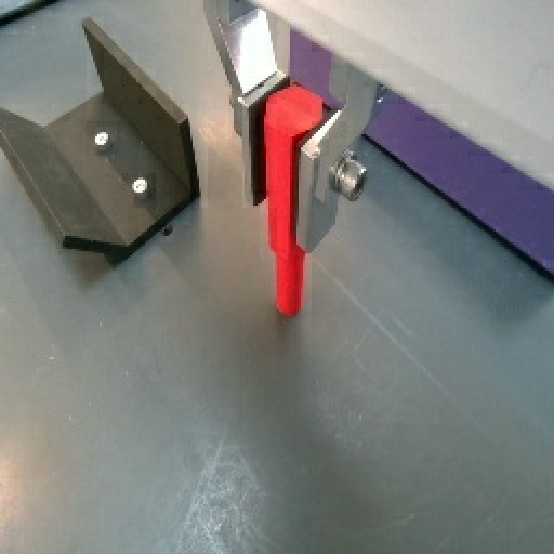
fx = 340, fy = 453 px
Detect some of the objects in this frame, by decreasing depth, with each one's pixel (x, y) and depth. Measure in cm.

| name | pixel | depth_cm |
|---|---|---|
| black angled bracket | [109, 174] | 23.6 |
| purple panel | [518, 208] | 20.3 |

